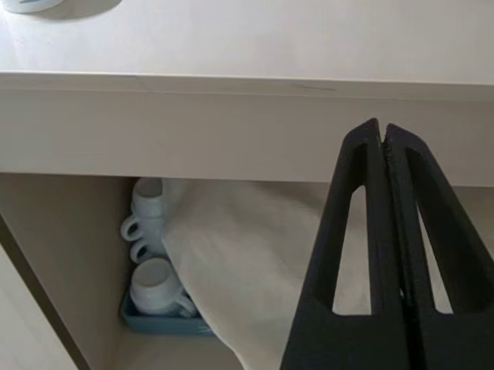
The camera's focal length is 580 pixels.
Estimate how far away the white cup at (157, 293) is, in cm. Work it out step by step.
Actual size ~ 7.8 cm
Edge pixels: (140, 264), (170, 314)
Apparent size = sqrt((170 - 140)**2 + (314 - 264)**2) = 58 px
Depth = focal length * actual size / apparent size = 580 * 7.8 / 58 = 78.0 cm
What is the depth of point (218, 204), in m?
0.71
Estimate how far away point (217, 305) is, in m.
0.71
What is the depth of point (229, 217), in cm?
71.1
